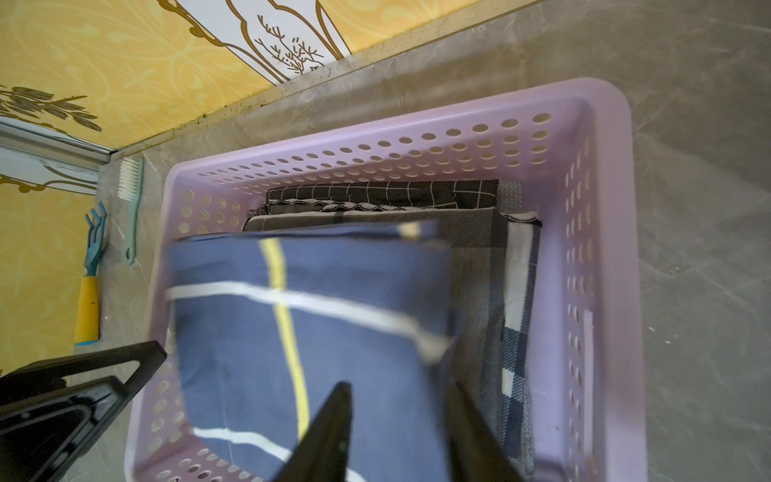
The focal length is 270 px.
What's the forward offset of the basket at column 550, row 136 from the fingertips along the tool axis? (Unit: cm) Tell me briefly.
About 9.4 cm, forward only.
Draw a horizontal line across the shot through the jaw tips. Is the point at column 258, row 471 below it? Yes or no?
Yes.
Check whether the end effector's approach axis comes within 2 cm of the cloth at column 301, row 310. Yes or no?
No
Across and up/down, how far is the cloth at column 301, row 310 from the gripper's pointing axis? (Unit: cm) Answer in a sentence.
It's 5.6 cm to the left and 2.1 cm down.
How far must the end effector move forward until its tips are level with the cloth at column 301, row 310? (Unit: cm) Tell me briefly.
Looks like 6.7 cm.
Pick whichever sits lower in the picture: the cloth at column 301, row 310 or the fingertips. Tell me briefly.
The fingertips are lower in the picture.
